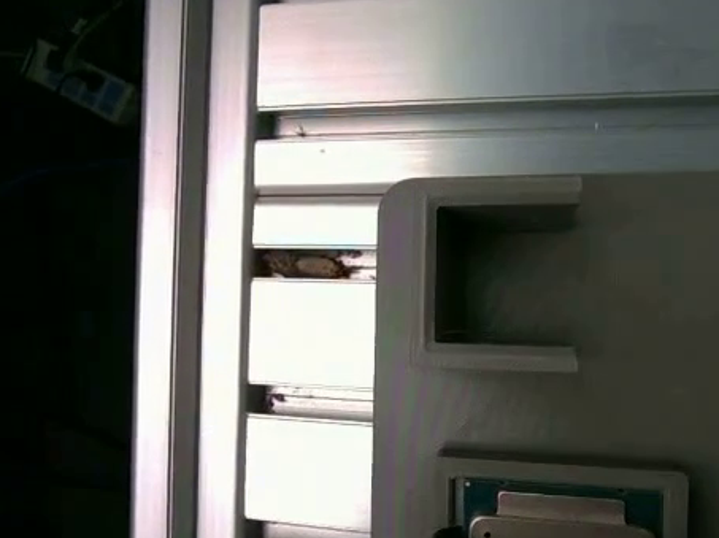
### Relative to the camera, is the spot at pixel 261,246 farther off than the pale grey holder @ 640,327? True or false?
True

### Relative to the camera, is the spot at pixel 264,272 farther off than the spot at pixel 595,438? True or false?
True

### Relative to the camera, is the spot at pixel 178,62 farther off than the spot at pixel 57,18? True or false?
False

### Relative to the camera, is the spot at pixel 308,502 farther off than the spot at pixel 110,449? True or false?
False

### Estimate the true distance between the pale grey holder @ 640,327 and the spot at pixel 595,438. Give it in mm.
30

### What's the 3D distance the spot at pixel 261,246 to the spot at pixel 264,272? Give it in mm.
8

